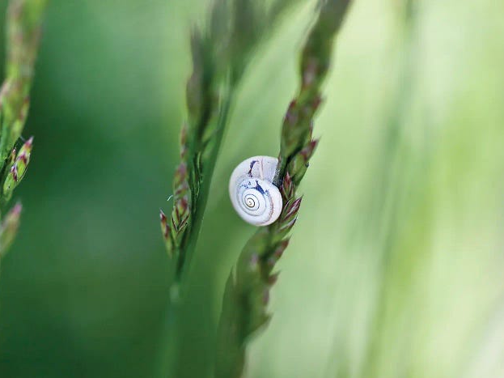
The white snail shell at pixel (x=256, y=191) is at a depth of 13.5 centimeters.
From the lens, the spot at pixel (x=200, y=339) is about 15.5 centimeters away.
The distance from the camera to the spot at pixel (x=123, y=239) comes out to 15.5 centimeters.
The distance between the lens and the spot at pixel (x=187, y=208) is 12.2 centimeters.
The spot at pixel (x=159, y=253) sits 15.5 centimeters from the camera.
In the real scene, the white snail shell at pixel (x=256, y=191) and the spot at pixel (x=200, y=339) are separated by 3.6 centimeters, point to point.
